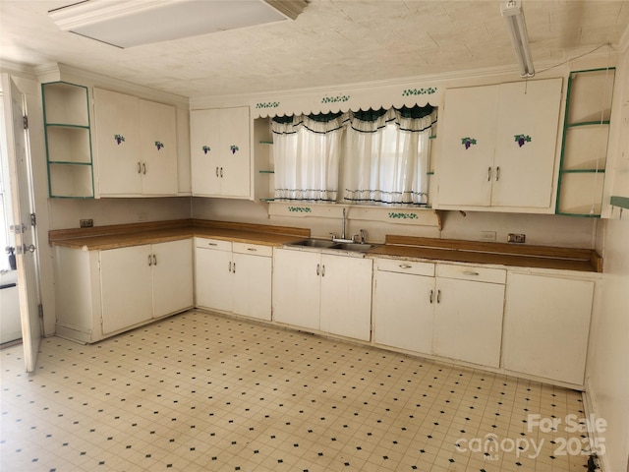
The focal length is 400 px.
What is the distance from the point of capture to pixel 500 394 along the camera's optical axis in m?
2.92

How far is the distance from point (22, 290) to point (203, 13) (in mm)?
2441

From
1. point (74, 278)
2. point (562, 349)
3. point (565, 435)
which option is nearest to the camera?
point (565, 435)

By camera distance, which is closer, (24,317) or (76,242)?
(24,317)

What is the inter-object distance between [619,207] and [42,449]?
355 centimetres

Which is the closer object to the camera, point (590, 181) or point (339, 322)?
point (590, 181)

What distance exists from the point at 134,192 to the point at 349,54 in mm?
2624

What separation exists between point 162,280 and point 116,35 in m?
2.44

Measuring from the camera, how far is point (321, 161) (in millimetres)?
4266

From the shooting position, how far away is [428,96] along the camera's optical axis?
11.6 ft

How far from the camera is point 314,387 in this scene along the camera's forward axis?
2.99 meters

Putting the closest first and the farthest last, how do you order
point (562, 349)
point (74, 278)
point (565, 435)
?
point (565, 435) → point (562, 349) → point (74, 278)

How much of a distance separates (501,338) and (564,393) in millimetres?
555

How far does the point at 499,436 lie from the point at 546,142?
7.02 ft

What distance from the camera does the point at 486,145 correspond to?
10.8 ft

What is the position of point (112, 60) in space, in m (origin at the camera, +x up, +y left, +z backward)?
(1.46, 1.68, -3.33)

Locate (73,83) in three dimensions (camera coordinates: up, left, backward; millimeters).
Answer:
(1378, 2176, -3607)

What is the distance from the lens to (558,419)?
104 inches

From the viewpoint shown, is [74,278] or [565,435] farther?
[74,278]

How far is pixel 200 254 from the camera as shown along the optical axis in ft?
15.1

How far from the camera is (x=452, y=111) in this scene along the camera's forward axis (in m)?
3.37

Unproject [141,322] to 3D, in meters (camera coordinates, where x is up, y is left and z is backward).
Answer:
(-0.87, 1.76, -4.06)

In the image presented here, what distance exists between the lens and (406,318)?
348 cm
